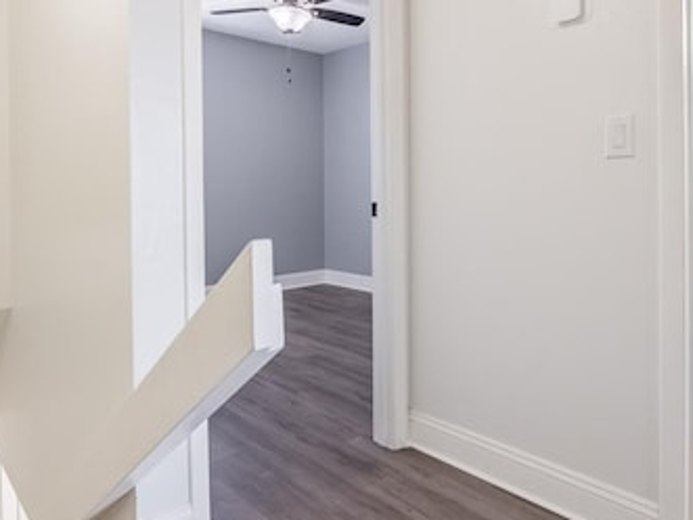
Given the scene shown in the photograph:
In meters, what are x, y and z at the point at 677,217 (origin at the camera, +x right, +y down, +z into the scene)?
(0.92, -0.12, 1.46)

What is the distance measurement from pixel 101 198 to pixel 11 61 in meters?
1.33

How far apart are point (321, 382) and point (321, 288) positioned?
282 centimetres

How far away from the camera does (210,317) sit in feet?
2.45

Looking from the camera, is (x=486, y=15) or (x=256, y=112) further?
(x=256, y=112)

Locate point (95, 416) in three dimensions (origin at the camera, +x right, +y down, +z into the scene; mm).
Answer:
(-752, 455, 1760)

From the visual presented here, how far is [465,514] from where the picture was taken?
1834 millimetres

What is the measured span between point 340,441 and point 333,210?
12.5 ft

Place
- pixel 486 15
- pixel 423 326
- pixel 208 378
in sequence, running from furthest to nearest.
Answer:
pixel 423 326
pixel 486 15
pixel 208 378

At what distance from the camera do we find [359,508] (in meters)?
1.90

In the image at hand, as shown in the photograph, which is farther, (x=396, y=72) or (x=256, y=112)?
(x=256, y=112)

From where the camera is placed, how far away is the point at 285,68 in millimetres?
5578

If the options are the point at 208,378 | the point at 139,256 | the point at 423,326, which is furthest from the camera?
the point at 423,326

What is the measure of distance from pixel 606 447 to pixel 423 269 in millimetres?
881

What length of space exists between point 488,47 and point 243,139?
3858mm

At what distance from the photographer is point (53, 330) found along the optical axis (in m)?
2.08

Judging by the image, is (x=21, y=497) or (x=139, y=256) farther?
(x=21, y=497)

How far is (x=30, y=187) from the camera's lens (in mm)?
2273

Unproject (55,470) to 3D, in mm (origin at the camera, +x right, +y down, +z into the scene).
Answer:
(-1017, 721, 2086)

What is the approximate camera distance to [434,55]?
2.06 meters

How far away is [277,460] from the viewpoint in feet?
7.33

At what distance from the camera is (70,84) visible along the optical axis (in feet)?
5.98

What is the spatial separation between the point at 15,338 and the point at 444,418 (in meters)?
1.89
